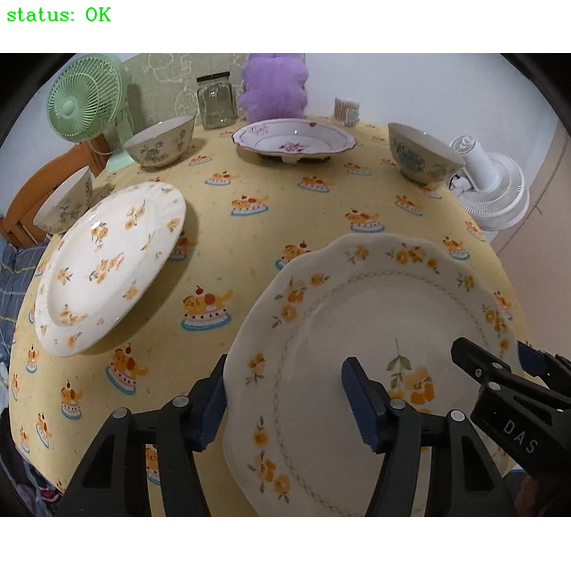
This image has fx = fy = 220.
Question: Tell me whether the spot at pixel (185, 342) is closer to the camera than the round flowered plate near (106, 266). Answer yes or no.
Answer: yes

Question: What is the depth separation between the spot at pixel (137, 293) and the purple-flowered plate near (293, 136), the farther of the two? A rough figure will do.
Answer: 172 mm

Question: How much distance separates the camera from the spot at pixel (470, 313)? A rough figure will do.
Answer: 129 mm

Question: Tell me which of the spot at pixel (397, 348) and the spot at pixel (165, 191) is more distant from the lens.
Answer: the spot at pixel (165, 191)

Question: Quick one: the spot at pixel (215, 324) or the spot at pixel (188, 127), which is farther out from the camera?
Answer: the spot at pixel (188, 127)

